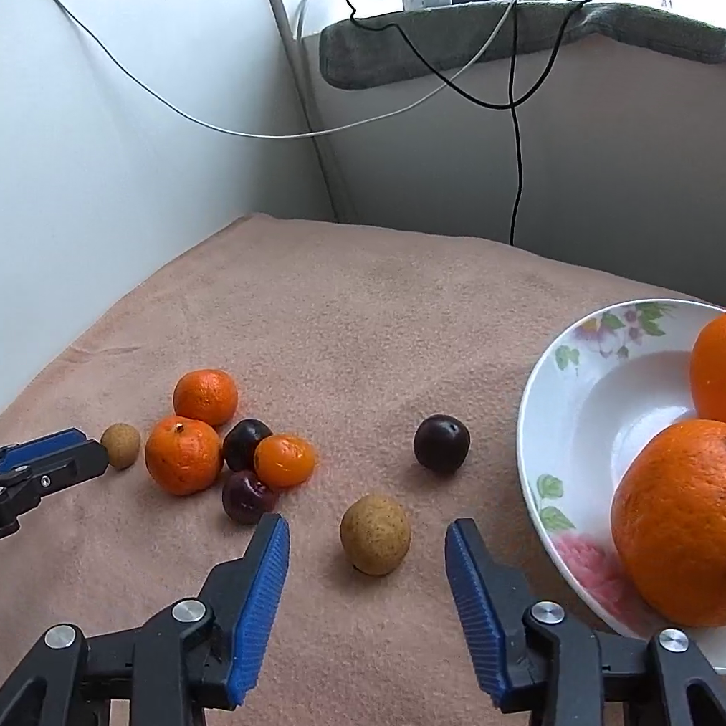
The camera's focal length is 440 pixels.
[INFO] real distance the floral plate at (575, 394) to the lone plum at (441, 444): 6 cm.
[INFO] the lone plum depth value: 18 cm.
